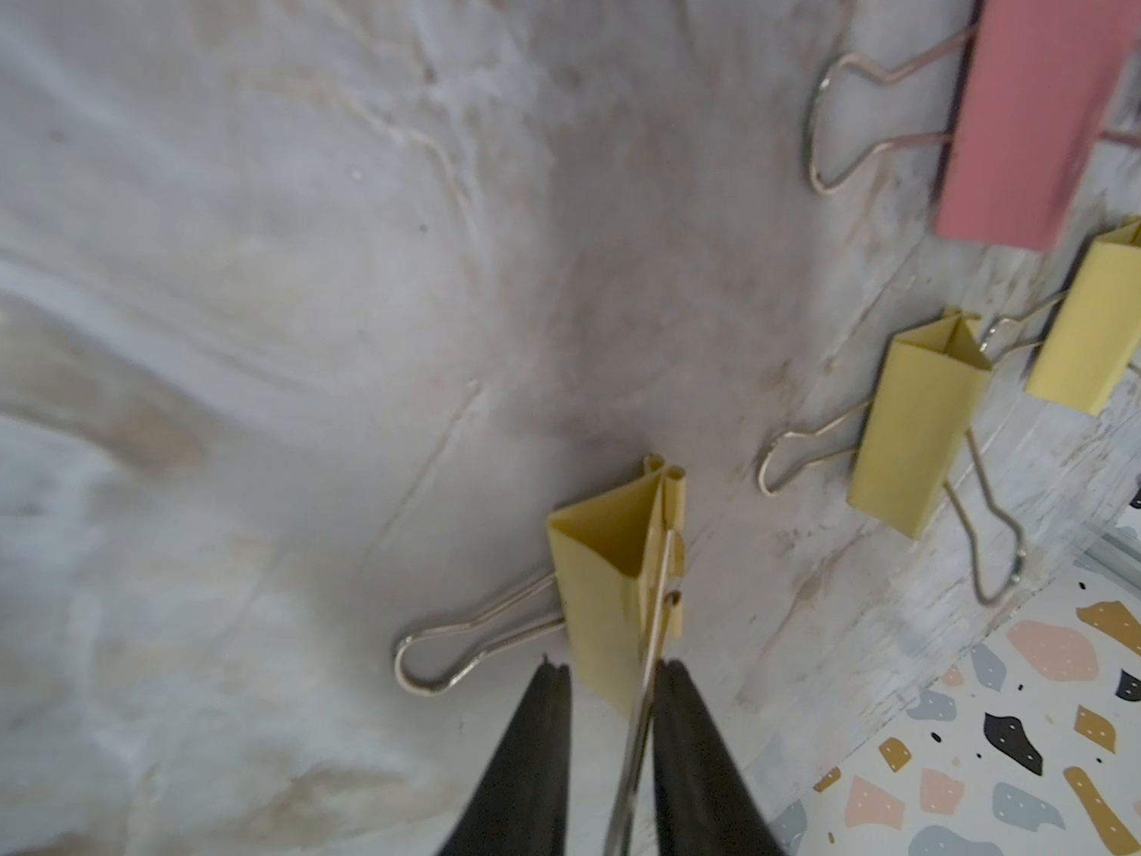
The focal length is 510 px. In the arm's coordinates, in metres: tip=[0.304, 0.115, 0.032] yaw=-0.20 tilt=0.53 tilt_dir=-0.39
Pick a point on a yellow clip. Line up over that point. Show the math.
Yellow clip: pixel (606, 583)
Where the gripper would land: (584, 628)
Gap right in the image ≈ 0.003 m
Gap up in the image ≈ 0.018 m
Image right, in the arm's axes = (cos(yaw), sin(yaw)) = (cos(-0.20), sin(-0.20)) = (0.980, -0.199)
Image up, in the arm's axes = (-sin(yaw), cos(yaw)) = (0.199, 0.980)
Move = gap right × image right + gap up × image up = 0.003 × (0.980, -0.199) + 0.018 × (0.199, 0.980) = (0.007, 0.017) m
Goal = tip + move = (0.304, 0.115) + (0.007, 0.017) = (0.311, 0.132) m
Distance to move = √(0.007² + 0.017²) = 0.018 m
Lined up to begin with (within 0.02 m)? 0.018 < 0.02, so yes
